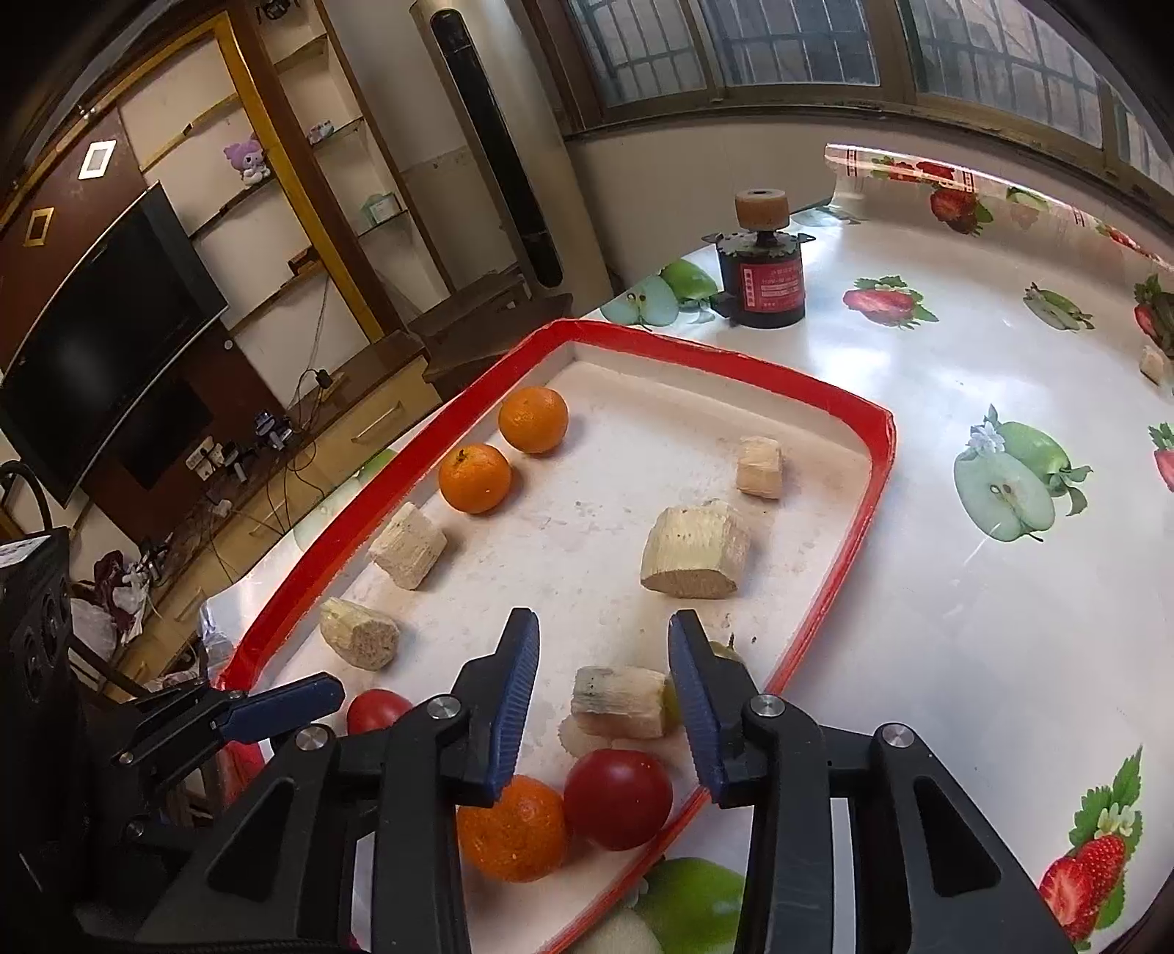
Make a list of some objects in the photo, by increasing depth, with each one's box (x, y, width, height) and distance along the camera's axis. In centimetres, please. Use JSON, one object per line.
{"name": "orange tangerine", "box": [456, 775, 114, 107], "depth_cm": 10.0}
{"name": "red tomato", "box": [564, 749, 109, 102], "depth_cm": 10.5}
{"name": "peeled sugarcane piece", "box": [571, 666, 101, 73], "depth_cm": 12.6}
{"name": "red tomato", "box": [346, 688, 68, 47], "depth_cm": 13.9}
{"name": "peeled sugarcane piece", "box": [641, 501, 109, 98], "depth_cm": 14.3}
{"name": "peeled sugarcane piece", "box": [320, 597, 80, 74], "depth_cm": 16.5}
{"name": "peeled sugarcane piece", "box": [736, 437, 47, 63], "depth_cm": 16.8}
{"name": "peeled sugarcane piece", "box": [370, 503, 77, 87], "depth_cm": 18.8}
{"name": "orange tangerine", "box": [438, 444, 74, 70], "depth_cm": 20.3}
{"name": "orange tangerine", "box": [498, 387, 71, 67], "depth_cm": 21.6}
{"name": "white tray with red rim", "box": [221, 320, 675, 634], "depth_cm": 22.6}
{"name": "black jar with red label", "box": [712, 230, 99, 98], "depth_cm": 24.3}

